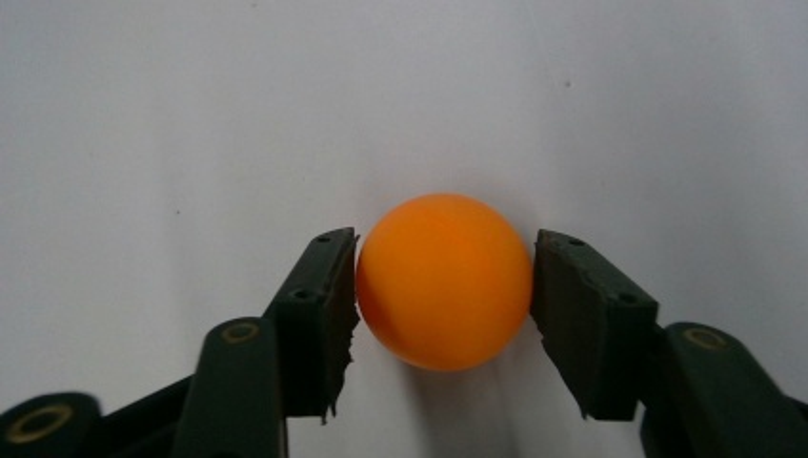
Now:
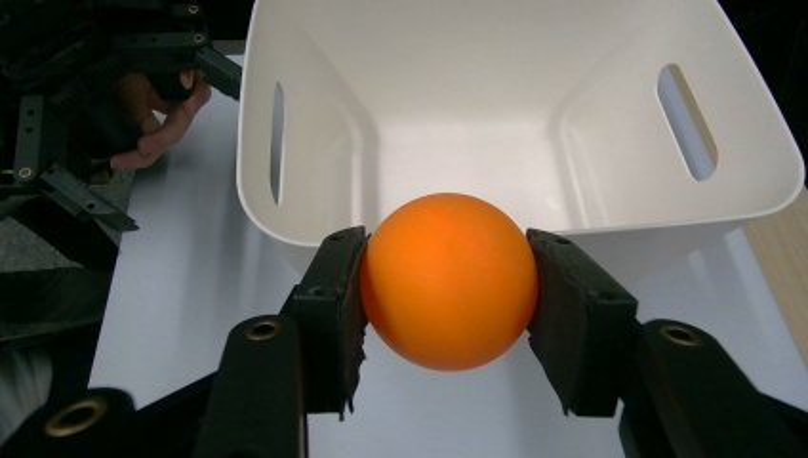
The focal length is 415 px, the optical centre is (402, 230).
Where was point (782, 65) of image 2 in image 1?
out of view
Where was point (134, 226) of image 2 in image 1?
moved
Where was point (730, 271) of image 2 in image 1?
out of view
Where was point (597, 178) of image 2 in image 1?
out of view
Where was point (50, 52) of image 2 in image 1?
moved
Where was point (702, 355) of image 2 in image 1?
on the gripper
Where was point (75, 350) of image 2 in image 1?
out of view
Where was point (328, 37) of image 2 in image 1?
out of view
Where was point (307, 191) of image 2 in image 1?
out of view
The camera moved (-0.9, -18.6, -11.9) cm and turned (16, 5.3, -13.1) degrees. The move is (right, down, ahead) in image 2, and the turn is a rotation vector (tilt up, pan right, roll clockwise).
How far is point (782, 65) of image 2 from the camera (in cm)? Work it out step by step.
Same point in image 1: out of view, so can't triangulate
Depth ≈ 97.9 cm
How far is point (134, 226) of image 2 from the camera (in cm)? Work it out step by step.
Same point in image 1: it moved, so can't triangulate
Depth ≈ 20.6 cm
